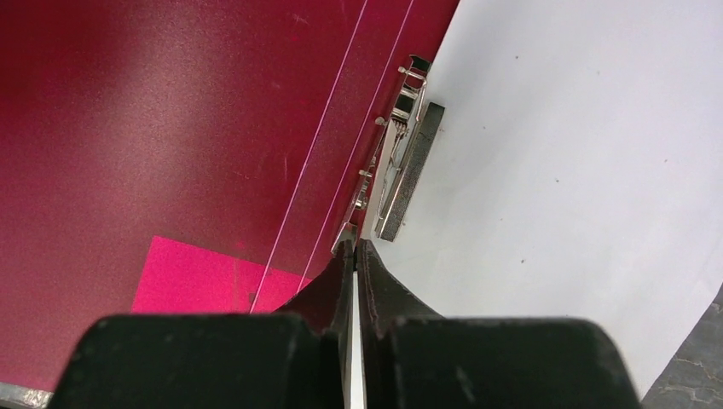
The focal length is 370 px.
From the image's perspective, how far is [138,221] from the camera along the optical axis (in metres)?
0.164

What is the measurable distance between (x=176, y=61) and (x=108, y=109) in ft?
0.114

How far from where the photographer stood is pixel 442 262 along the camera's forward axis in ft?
0.629

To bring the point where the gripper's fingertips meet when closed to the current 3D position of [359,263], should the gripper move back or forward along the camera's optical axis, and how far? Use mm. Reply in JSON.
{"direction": "back", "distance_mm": 36}

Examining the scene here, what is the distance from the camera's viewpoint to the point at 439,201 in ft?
0.599

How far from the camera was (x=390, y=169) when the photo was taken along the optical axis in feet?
0.565

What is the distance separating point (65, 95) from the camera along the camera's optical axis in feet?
0.483

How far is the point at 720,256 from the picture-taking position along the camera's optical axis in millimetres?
221

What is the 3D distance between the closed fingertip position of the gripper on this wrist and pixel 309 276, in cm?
4.4

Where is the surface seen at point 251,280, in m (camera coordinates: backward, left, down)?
(-0.179, 0.052, 0.036)

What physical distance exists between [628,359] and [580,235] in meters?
0.098

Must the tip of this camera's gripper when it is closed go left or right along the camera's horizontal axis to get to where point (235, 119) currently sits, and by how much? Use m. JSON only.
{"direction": "left", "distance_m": 0.053}

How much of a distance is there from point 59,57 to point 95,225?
0.228 feet

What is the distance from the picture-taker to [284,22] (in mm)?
153

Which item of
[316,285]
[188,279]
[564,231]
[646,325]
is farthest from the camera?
[646,325]

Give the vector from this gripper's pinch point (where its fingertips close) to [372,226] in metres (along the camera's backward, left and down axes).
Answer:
(-0.029, -0.007, -0.007)

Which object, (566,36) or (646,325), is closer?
(566,36)

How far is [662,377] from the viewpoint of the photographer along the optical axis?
0.240 metres

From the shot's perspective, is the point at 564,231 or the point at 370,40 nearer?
the point at 370,40

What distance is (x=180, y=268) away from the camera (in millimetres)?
172

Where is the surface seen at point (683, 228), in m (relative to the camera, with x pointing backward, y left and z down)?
(-0.212, -0.188, 0.013)

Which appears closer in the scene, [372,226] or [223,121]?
[223,121]

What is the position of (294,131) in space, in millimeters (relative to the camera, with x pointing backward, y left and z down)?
(-165, 29, -33)

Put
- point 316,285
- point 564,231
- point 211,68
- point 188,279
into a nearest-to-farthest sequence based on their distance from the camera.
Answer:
point 316,285 → point 211,68 → point 188,279 → point 564,231

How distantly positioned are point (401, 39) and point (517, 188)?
9.4 centimetres

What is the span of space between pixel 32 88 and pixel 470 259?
208 millimetres

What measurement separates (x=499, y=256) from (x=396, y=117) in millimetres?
94
